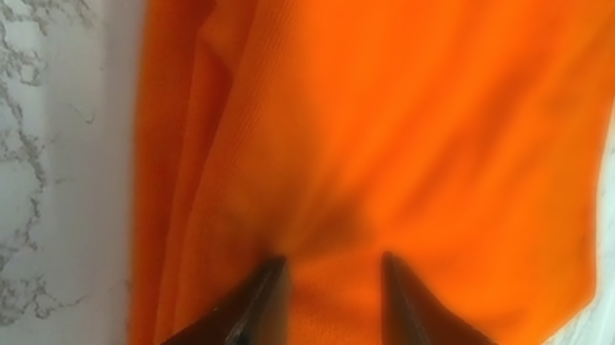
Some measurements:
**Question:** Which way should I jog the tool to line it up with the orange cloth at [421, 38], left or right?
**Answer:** Right.

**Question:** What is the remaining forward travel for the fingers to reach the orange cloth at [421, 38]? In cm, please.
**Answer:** Approx. 4.8 centimetres.

